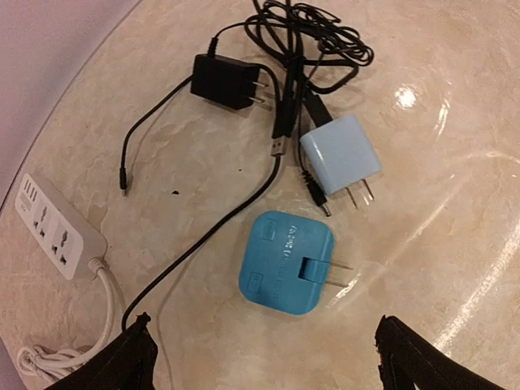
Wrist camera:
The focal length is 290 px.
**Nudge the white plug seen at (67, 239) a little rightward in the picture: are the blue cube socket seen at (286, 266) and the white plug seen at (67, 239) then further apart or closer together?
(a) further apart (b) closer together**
b

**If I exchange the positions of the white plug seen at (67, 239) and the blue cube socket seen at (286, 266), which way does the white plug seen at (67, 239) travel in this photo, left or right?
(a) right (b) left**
a

